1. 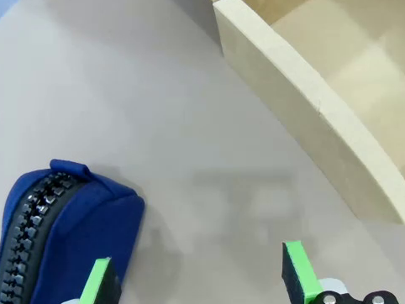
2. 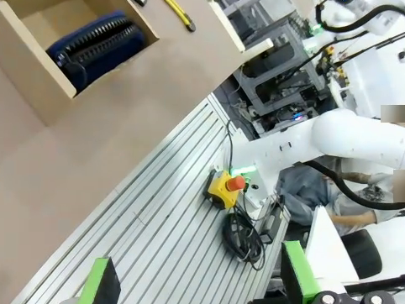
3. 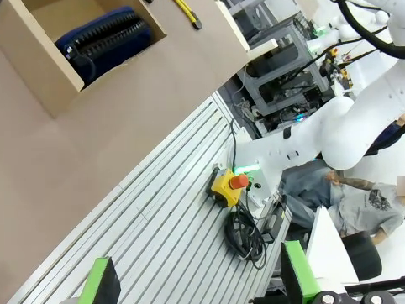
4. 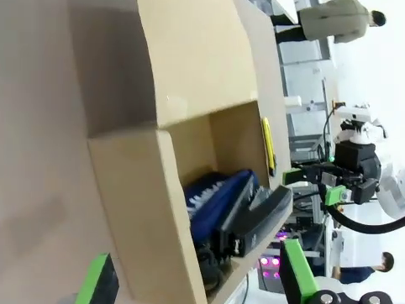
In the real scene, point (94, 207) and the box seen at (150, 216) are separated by 6 centimetres, point to point.
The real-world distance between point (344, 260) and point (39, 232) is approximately 248 centimetres.
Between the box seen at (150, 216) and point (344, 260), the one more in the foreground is the box seen at (150, 216).
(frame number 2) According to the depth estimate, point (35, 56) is 33 centimetres from the camera.
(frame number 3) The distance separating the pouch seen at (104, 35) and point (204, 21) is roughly 47 centimetres.
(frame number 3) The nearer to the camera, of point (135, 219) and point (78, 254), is point (78, 254).
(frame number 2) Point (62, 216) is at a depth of 38 centimetres.
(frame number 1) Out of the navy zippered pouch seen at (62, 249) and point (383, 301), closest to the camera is point (383, 301).
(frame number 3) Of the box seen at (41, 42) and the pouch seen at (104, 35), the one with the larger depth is the pouch.
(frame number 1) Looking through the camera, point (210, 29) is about 27 centimetres away.
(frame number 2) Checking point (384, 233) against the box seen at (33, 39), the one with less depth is the box seen at (33, 39).
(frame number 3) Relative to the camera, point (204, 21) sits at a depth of 82 centimetres.
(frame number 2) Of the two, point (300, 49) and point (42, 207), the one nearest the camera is point (42, 207).
